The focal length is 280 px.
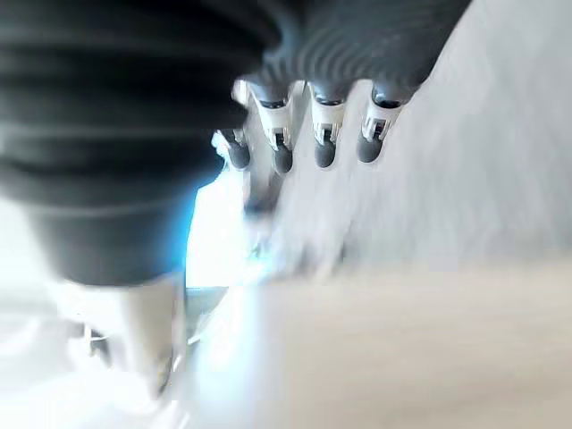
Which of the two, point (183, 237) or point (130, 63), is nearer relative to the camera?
point (130, 63)

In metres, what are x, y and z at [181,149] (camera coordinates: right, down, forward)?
(-0.019, -0.017, 0.061)

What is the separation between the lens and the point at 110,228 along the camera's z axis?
0.066 metres

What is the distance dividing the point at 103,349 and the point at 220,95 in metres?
0.117

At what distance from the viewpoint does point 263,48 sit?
2.48 inches

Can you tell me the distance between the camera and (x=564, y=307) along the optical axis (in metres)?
0.241

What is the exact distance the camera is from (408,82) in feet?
0.322

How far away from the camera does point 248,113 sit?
0.073 meters

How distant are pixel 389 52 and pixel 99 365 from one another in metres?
0.162

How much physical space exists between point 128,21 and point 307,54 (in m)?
0.047

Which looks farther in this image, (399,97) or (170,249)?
(399,97)

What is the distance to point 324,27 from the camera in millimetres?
64

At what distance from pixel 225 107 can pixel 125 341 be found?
3.69 inches

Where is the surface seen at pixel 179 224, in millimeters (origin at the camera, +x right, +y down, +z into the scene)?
(-25, -1, 75)

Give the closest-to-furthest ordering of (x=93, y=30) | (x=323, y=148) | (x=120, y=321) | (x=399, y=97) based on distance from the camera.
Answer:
(x=93, y=30)
(x=120, y=321)
(x=399, y=97)
(x=323, y=148)

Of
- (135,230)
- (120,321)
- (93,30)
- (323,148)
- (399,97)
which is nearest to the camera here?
(93,30)

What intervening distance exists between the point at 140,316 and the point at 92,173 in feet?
0.203

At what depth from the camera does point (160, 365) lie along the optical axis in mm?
125

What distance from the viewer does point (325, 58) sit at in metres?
0.076

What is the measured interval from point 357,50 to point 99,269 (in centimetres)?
9.0

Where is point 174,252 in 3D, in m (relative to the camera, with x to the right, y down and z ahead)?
(-0.028, 0.007, 0.082)

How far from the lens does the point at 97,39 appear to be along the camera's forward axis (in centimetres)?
4.0

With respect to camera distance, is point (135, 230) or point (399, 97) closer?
point (135, 230)
